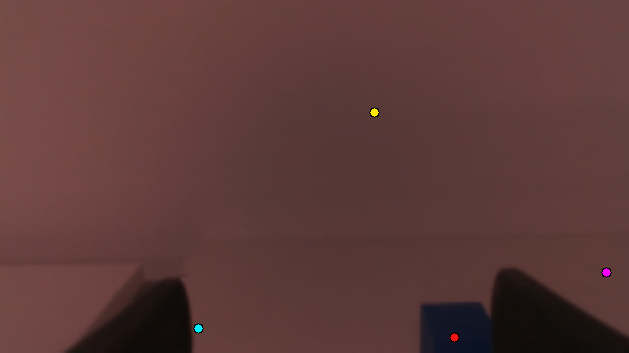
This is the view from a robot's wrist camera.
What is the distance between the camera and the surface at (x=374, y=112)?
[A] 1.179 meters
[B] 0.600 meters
B

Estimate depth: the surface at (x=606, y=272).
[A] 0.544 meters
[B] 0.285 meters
A

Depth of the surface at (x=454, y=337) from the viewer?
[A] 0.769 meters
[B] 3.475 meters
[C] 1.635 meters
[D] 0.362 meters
D

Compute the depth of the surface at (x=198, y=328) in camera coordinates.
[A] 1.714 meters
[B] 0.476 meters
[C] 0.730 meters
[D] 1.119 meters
B

